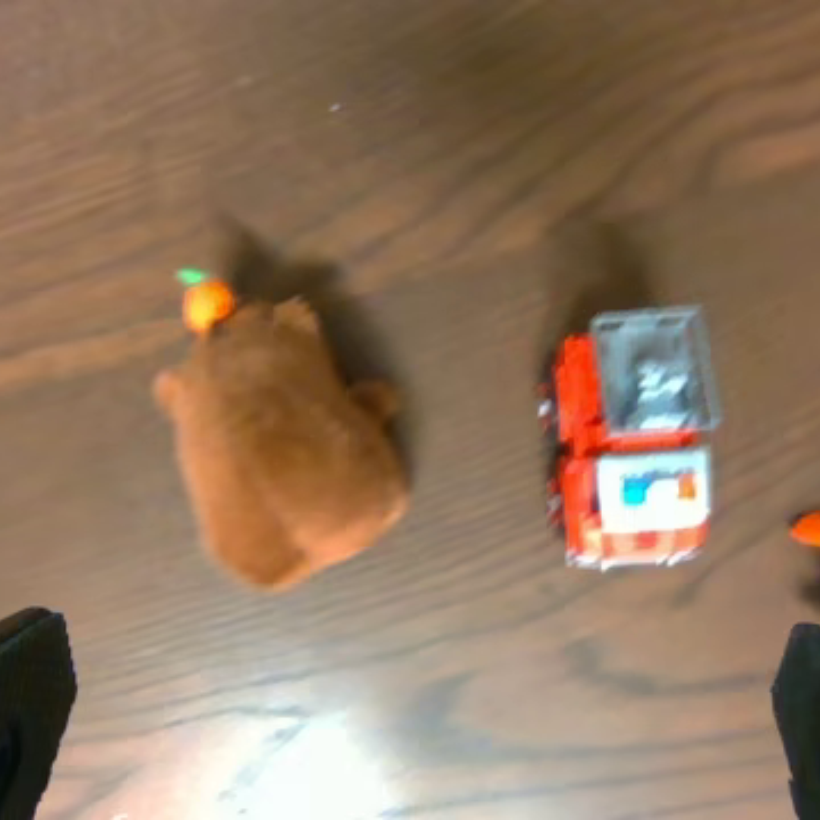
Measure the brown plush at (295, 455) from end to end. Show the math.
Physical size ≈ 10.6 cm
Edges: (244, 307), (332, 563)
Apparent size = sqrt((332 - 244)^2 + (563 - 307)^2) = 271 px
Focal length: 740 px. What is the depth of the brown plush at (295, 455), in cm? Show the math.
Depth = focal length * physical size / apparent size = 740 * 10.6 / 271 = 28.9 cm
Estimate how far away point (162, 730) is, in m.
0.338
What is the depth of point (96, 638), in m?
0.341
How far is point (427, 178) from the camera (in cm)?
34.5
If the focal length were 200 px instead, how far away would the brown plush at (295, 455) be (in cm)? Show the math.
Depth = focal length * physical size / apparent size = 200 * 10.6 / 271 = 7.8 cm
